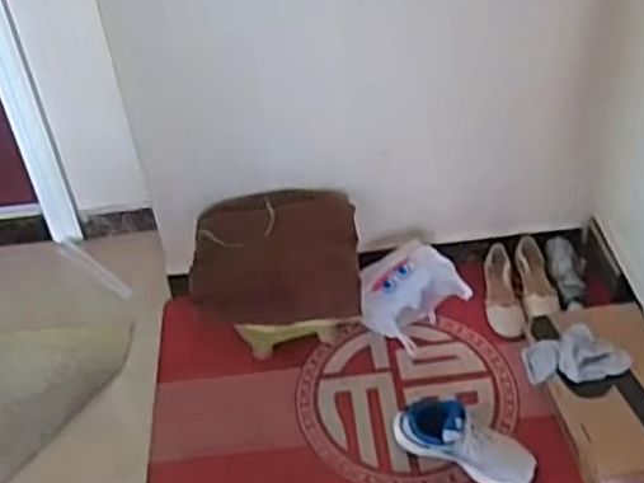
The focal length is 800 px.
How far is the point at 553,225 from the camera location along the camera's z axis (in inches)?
83.97

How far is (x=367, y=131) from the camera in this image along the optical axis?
2007 mm

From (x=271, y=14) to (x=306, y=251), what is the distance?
1.792 feet

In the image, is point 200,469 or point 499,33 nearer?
point 200,469

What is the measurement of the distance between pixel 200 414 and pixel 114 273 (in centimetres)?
59.9

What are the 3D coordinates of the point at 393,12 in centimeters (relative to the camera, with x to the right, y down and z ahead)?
(16.9, -54.5, 189.5)

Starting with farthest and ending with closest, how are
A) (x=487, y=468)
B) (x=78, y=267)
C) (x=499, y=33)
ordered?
(x=78, y=267) > (x=499, y=33) > (x=487, y=468)

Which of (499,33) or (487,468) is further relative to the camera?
(499,33)

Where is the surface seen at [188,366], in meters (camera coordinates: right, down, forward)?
(-0.320, 0.300, 1.929)

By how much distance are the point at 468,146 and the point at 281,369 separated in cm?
74.1

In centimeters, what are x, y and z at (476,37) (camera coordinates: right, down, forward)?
(37.7, -49.5, 193.8)

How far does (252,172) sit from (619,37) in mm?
928

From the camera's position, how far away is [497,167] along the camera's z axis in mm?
2092

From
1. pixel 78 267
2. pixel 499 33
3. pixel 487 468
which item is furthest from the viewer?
pixel 78 267

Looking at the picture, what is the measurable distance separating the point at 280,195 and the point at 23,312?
834 mm

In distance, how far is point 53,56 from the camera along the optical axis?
2092 millimetres

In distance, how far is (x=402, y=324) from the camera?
1957mm

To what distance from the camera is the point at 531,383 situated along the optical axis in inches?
71.16

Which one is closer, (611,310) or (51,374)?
(611,310)

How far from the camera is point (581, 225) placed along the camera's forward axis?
2116mm

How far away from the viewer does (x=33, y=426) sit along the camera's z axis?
1850 millimetres

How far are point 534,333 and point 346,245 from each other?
1.548 feet

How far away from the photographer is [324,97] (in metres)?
1.944
